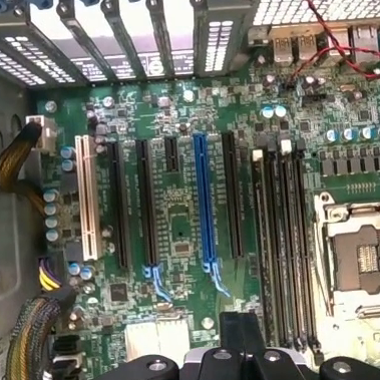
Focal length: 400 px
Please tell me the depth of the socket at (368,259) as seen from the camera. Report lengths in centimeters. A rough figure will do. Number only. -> 28
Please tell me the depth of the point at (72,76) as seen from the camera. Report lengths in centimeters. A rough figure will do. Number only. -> 26
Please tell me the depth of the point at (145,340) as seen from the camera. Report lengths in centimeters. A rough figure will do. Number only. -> 28
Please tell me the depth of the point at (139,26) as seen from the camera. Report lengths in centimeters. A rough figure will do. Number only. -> 19
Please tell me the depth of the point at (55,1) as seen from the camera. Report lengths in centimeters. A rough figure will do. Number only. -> 18
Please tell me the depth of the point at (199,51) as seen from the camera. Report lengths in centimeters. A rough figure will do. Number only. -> 24
